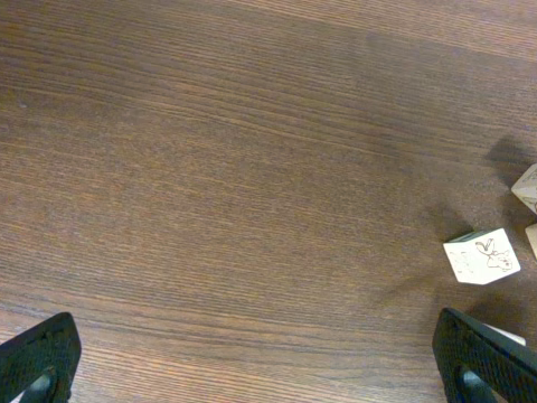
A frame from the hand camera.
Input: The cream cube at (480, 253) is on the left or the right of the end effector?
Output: right
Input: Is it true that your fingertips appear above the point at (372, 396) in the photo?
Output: Yes
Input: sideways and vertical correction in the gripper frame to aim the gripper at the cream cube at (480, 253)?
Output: Right 15.0cm, down 6.6cm
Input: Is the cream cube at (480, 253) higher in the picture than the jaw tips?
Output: Yes
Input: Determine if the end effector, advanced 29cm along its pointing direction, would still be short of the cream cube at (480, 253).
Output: No
